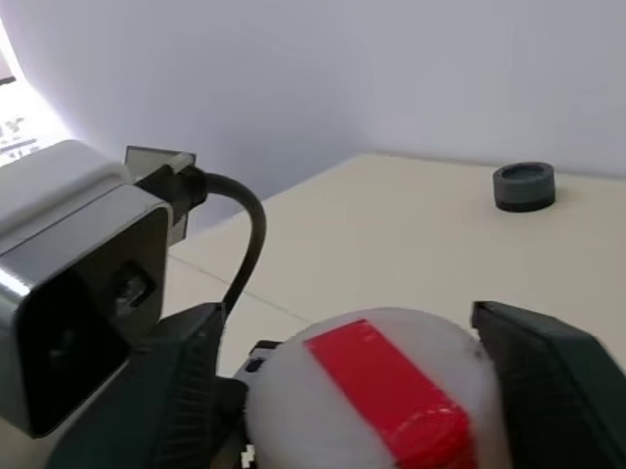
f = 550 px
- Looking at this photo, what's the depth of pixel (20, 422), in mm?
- About 92 mm.
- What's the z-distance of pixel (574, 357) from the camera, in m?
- About 0.071 m.
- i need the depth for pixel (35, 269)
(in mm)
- About 87 mm.
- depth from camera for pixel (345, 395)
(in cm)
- About 8.1 cm.
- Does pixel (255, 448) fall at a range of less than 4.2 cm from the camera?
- No.
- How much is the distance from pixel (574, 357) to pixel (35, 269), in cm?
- About 8.2 cm.
